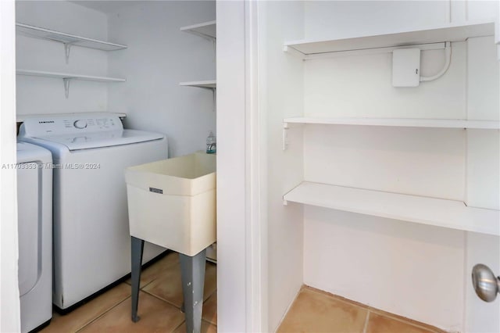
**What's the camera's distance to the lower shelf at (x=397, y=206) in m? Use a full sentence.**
The distance between the lens and the lower shelf at (x=397, y=206) is 1.58 metres.

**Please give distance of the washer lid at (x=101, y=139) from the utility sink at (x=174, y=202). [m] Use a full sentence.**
The segment joining the washer lid at (x=101, y=139) and the utility sink at (x=174, y=202) has a length of 0.81 metres.

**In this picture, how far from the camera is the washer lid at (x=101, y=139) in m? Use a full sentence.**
The distance between the lens and the washer lid at (x=101, y=139) is 2.10 metres.

